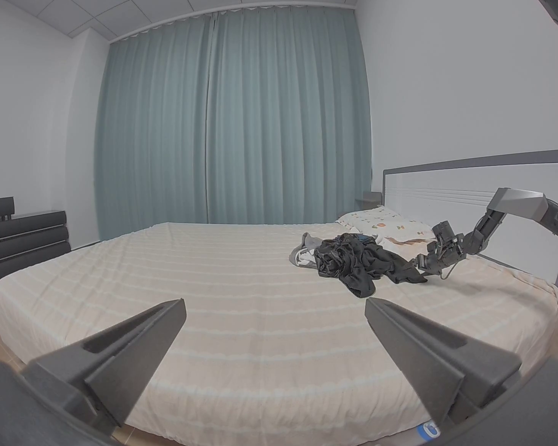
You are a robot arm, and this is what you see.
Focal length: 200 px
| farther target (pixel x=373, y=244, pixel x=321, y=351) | pixel x=373, y=244 |
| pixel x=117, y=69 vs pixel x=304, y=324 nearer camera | pixel x=304, y=324 |
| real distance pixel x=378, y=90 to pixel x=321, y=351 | 206 cm |
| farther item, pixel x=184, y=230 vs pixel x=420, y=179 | pixel x=184, y=230 |
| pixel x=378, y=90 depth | 150 cm |
